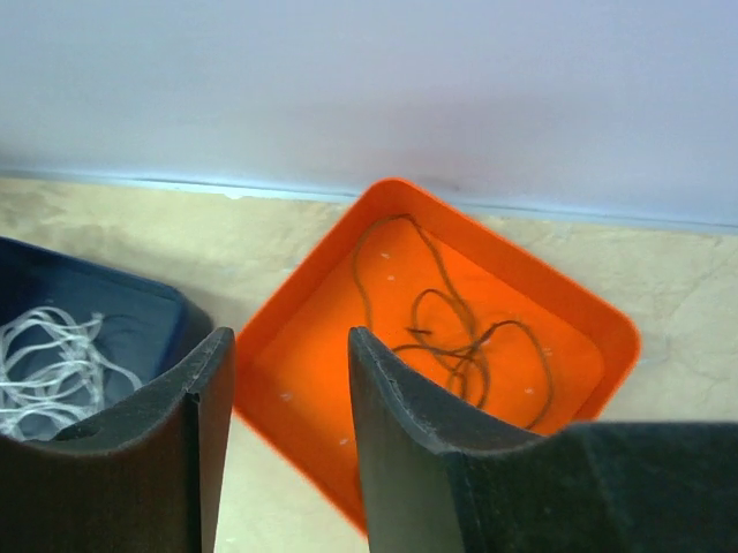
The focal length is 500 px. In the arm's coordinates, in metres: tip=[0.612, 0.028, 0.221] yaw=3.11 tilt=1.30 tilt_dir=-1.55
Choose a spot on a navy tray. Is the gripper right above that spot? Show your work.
Navy tray: pixel (19, 277)
Spot straight below the gripper: (350, 423)
Error right in the image: about -0.266 m
Error up in the image: about 0.120 m
Image right, in the arm's axes = (cos(yaw), sin(yaw)) = (cos(3.11), sin(3.11)) = (-1.000, 0.032)
Image up, in the arm's axes = (-sin(yaw), cos(yaw)) = (-0.032, -1.000)
Move = error right * image right + error up * image up = -0.266 * (-1.000, 0.032) + 0.120 * (-0.032, -1.000) = (0.262, -0.129) m
Goal = tip + move = (0.612, 0.028) + (0.262, -0.129) = (0.874, -0.101) m
Length of the move = sqrt(0.262^2 + (-0.129)^2) = 0.292 m
Lined up (within 0.02 m)? 0.292 >= 0.02, so no
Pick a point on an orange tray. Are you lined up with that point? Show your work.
Orange tray: pixel (291, 388)
Spot straight below the gripper: (350, 423)
Error right in the image: about -0.041 m
Error up in the image: about 0.024 m
Image right, in the arm's axes = (cos(yaw), sin(yaw)) = (cos(3.11), sin(3.11)) = (-1.000, 0.032)
Image up, in the arm's axes = (-sin(yaw), cos(yaw)) = (-0.032, -1.000)
Move = error right * image right + error up * image up = -0.041 * (-1.000, 0.032) + 0.024 * (-0.032, -1.000) = (0.040, -0.025) m
Goal = tip + move = (0.612, 0.028) + (0.040, -0.025) = (0.652, 0.003) m
Length of the move = sqrt(0.040^2 + (-0.025)^2) = 0.047 m
Lined up (within 0.02 m)? 0.047 >= 0.02, so no
